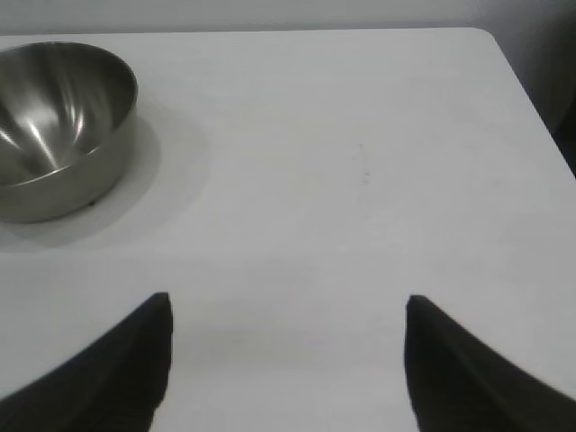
<question>Checking: how far is pixel (109,220) from my camera right now, in inches? Answer in a sentence.</question>
<answer>Seen from the camera, pixel (109,220) lies at a depth of 16.0 inches.</answer>
<question>Checking: how far is pixel (477,241) from my camera right now, in inches? Answer in a sentence.</question>
<answer>Seen from the camera, pixel (477,241) lies at a depth of 15.2 inches.</answer>
<question>Checking: how far is pixel (558,208) from my camera right now, in inches? Answer in a sentence.</question>
<answer>Seen from the camera, pixel (558,208) lies at a depth of 16.1 inches.</answer>
<question>Checking: how far is pixel (86,82) from my camera right now, in inches? Answer in a sentence.</question>
<answer>Seen from the camera, pixel (86,82) lies at a depth of 18.4 inches.</answer>
<question>Checking: how far is pixel (376,398) from my camera right now, in inches? Answer in a sentence.</question>
<answer>Seen from the camera, pixel (376,398) lies at a depth of 12.0 inches.</answer>
<question>Checking: how far is pixel (121,366) from my camera right now, in inches? Answer in a sentence.</question>
<answer>Seen from the camera, pixel (121,366) lies at a depth of 3.4 inches.</answer>
